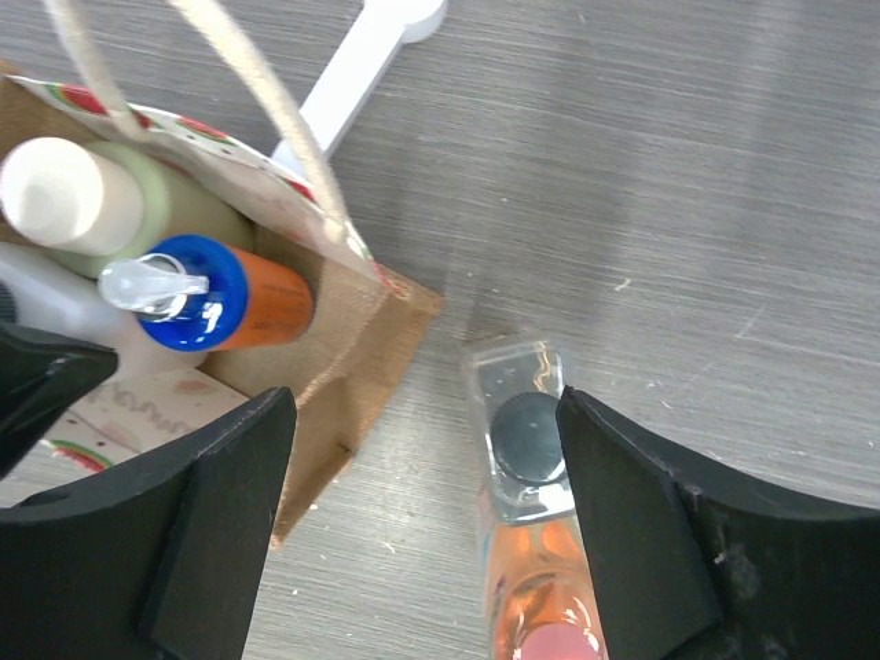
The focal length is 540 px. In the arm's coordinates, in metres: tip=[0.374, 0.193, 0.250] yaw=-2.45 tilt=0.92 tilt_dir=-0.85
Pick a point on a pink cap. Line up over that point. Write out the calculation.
Pink cap: at (554, 640)
Where the gripper would land: (441, 377)
Offset right in the picture ≈ 0.045 m
Offset up in the picture ≈ -0.091 m
Picture right, in the arm's axes = (cos(yaw), sin(yaw)) = (cos(-2.45), sin(-2.45)) = (-0.770, -0.638)
Picture up, in the arm's axes = (-sin(yaw), cos(yaw)) = (0.638, -0.770)
Move = offset right * picture right + offset up * picture up = 0.045 * (-0.770, -0.638) + (-0.091) * (0.638, -0.770) = (-0.093, 0.041) m
New position = tip + move = (0.374, 0.193) + (-0.093, 0.041) = (0.281, 0.234) m
Distance to move = sqrt((-0.093)^2 + 0.041^2) = 0.102 m
Already lined up (within 0.02 m)? 0.102 >= 0.02, so no
